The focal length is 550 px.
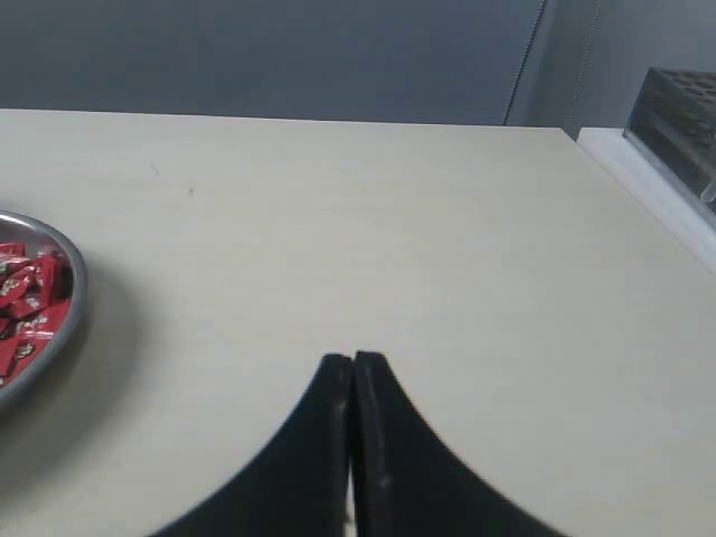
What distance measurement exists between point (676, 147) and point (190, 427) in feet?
1.814

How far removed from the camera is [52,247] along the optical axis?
37.4cm

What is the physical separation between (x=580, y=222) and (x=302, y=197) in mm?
266

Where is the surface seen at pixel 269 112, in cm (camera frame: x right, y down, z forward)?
(-14.3, -21.6, 90.4)

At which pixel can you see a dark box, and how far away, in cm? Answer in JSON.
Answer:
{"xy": [682, 106], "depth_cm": 58.6}

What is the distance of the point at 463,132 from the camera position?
0.689 meters

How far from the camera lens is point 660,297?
1.450 ft

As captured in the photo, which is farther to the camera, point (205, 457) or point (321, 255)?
point (321, 255)

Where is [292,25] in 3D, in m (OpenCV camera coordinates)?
(-0.096, -0.330, 0.834)

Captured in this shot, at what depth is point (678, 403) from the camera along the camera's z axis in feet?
1.156

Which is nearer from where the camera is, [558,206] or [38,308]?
[38,308]

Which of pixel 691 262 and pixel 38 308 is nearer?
pixel 38 308

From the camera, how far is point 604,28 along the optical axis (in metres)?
0.875

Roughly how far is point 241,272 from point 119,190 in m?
0.168

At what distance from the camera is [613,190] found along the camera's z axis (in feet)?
1.933

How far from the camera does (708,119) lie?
1.783 ft

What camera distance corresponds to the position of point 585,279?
0.453m

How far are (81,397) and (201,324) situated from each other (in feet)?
0.273
